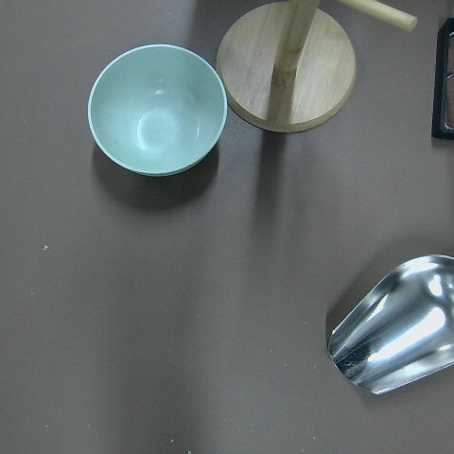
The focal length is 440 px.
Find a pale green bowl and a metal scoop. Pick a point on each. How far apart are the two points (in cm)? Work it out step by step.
Pale green bowl: pixel (157, 108), depth ~ 46.8 cm
Metal scoop: pixel (410, 326), depth ~ 40.9 cm
Difference in the image plane ~ 32.6 cm
Depth difference = 46.8 - 40.9 = 5.9 cm
Straight-line distance = sqrt(difference in the image plane**2 + depth difference**2) = sqrt(32.6**2 + 5.9**2) = 33.1 cm
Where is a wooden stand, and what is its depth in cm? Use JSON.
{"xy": [287, 61], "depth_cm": 44.6}
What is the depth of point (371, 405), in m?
0.412
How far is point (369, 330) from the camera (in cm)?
41.3
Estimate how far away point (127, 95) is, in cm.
45.4
